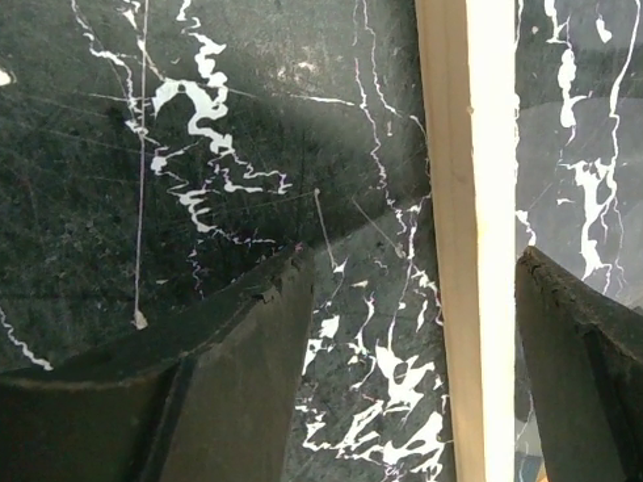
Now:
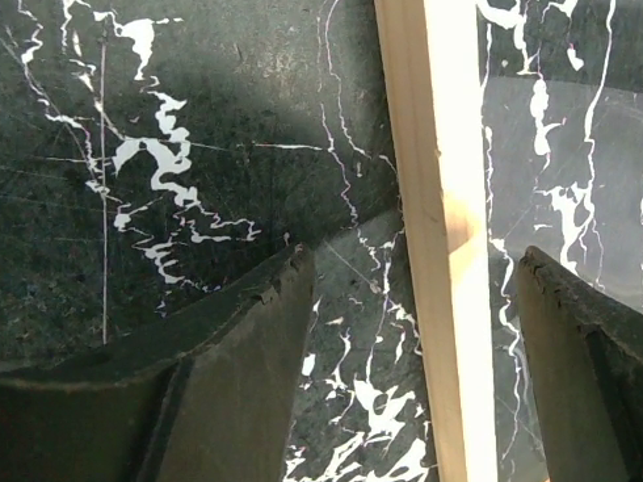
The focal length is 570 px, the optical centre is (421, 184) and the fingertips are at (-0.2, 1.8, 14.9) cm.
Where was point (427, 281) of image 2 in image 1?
[451, 248]
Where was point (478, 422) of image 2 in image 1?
[496, 398]
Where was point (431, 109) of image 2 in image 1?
[464, 64]
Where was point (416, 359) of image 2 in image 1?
[437, 329]
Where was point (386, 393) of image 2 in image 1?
[406, 362]
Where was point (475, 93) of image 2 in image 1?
[508, 51]
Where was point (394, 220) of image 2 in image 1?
[421, 184]
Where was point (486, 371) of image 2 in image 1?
[508, 344]
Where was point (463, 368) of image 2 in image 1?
[485, 341]
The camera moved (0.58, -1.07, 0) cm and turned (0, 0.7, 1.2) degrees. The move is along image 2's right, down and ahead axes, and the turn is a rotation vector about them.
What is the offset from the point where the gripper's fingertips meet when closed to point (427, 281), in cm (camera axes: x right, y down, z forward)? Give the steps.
In image 1: (451, 248)
Lens distortion: small
Without the rotation = (451, 248) rotated by (0, -0.7, -1.2) degrees = (445, 247)
Parallax in y = 247 - 281 = -34 px
Pixels from centre = 247 - 184 = 63 px
Depth = (focal length * move down - pixels from centre * move ahead) / parallax = (570 * (-1.07) - 63 * 0) / (-34) = (-609.9 - 0) / (-34) = -609.9 / (-34) = 17.9 cm
Right of the camera = (x - centre x) * depth / focal length = (427 - 421) * 17.9 / 570 = 0.2 cm
Down from the camera = (y - centre y) * depth / focal length = (281 - 184) * 17.9 / 570 = 3.0 cm
Offset = (right, down, depth) - fingertips = (0.2, 3.0, 17.9) - (-0.2, 1.8, 14.9) = (0.4, 1.2, 3.0) cm
Between the fingers? no
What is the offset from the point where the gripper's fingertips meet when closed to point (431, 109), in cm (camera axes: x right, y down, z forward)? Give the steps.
In image 1: (464, 64)
Lens distortion: small
Without the rotation = (464, 64) rotated by (0, -0.7, -1.2) degrees = (454, 63)
Parallax in y = 63 - 109 = -46 px
Pixels from centre = 63 - 184 = -121 px
Depth = (focal length * move down - pixels from centre * move ahead) / parallax = (570 * (-1.07) - (-121) * 0) / (-46) = (-609.9 - 0) / (-46) = -609.9 / (-46) = 13.3 cm
Right of the camera = (x - centre x) * depth / focal length = (431 - 421) * 13.3 / 570 = 0.2 cm
Down from the camera = (y - centre y) * depth / focal length = (109 - 184) * 13.3 / 570 = -1.8 cm
Offset = (right, down, depth) - fingertips = (0.2, -1.8, 13.3) - (-0.2, 1.8, 14.9) = (0.4, -3.6, -1.6) cm
Between the fingers? no
